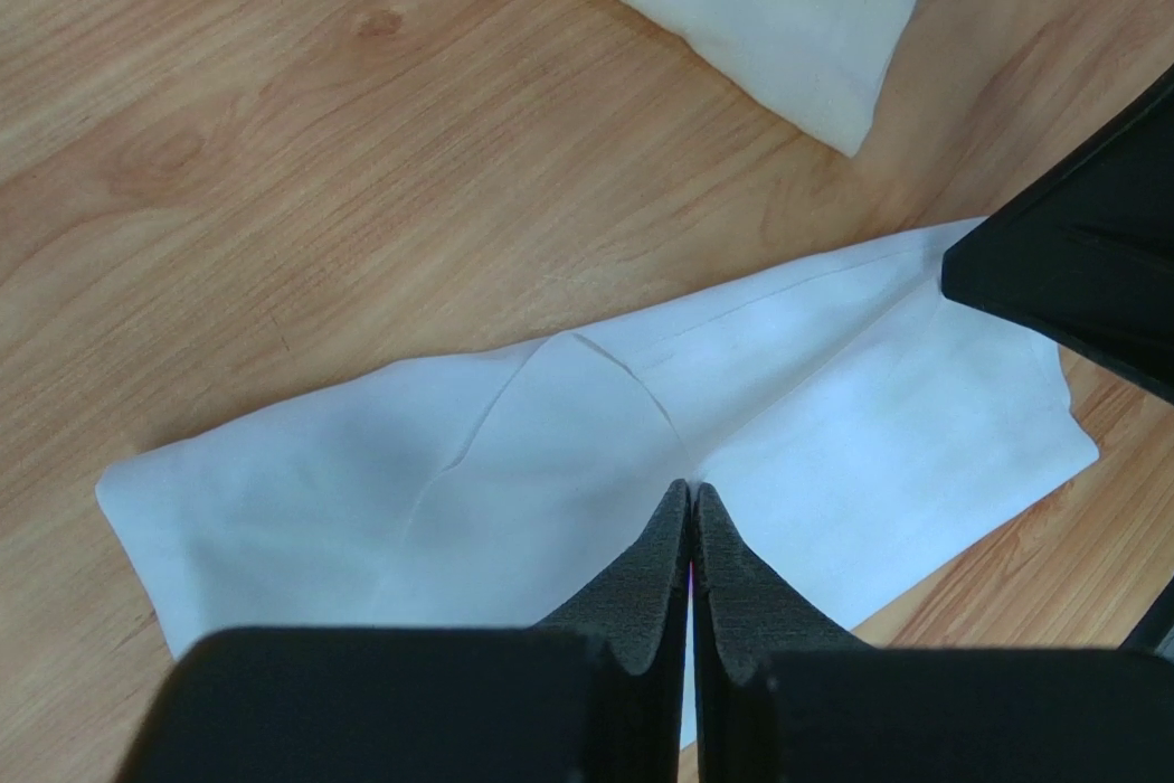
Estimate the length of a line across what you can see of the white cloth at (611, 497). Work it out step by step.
True size ≈ 22.7 cm
Edge pixels: (158, 614), (1063, 382)
Size in pixels = √((1063 − 158)² + (614 − 382)²) = 934 px
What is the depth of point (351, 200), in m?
0.15
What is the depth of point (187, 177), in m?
0.14
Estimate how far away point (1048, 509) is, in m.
0.22
